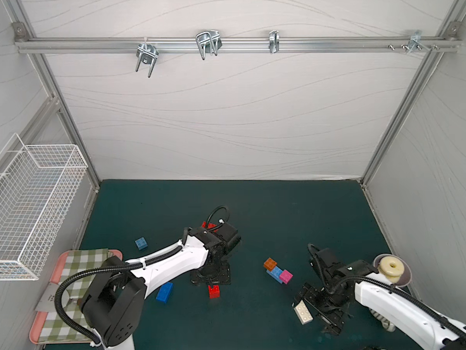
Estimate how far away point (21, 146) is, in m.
0.764
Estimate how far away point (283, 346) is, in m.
0.815
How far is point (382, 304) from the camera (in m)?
0.541
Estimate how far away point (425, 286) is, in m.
0.935
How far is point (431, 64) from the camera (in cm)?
87.1
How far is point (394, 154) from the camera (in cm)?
110.5
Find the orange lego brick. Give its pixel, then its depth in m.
(269, 264), 0.943 m
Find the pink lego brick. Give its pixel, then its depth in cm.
(285, 276), 92.0 cm
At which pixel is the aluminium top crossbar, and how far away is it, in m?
(21, 44), 0.779 m
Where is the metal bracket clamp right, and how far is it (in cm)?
(415, 41), 78.5 cm
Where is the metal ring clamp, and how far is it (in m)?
(274, 43), 0.798 m
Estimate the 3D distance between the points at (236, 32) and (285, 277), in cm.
75.7
